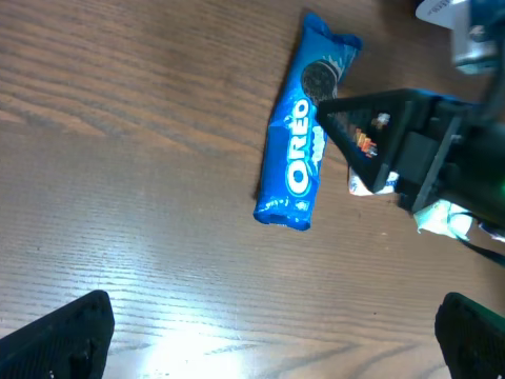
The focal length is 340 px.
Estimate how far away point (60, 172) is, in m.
0.283
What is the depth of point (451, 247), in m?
0.405
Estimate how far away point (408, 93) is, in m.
0.195
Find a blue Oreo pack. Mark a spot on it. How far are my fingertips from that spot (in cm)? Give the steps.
Where the fingertips would meet: pixel (269, 311), depth ≈ 9.5 cm
Blue Oreo pack: pixel (327, 52), depth ≈ 30.8 cm
Forward = object depth - fingertip depth = 30.8 - 9.5 = 21.3 cm
Right of the fingertips ≈ 5.0 cm
Down from the fingertips ≈ -15.9 cm
Total distance = √(forward² + right² + down²) = √(21.3² + 5.0² + (-15.9)²) = 27.0 cm
